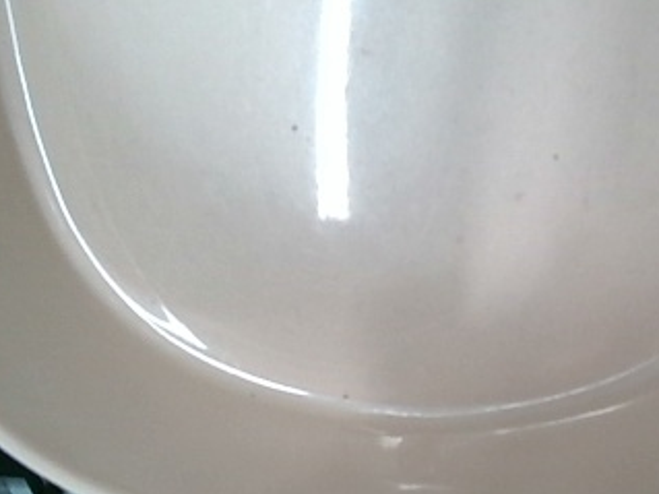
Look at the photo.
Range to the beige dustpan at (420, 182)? 20.4 centimeters
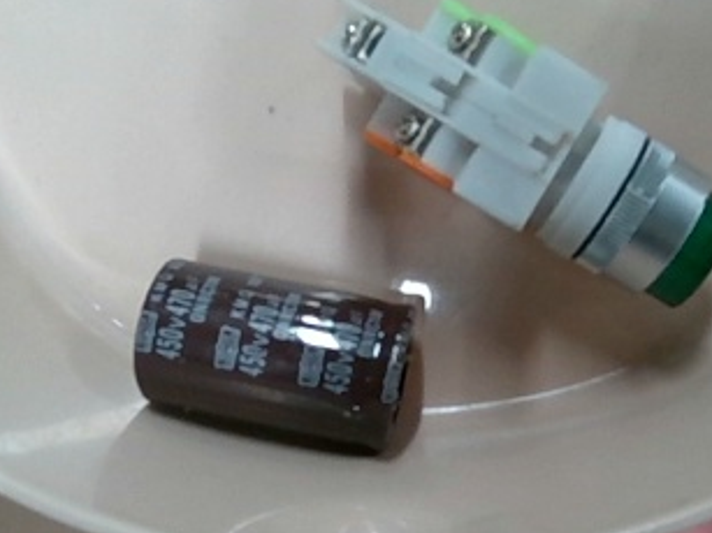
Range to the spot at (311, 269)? 20.5 centimeters
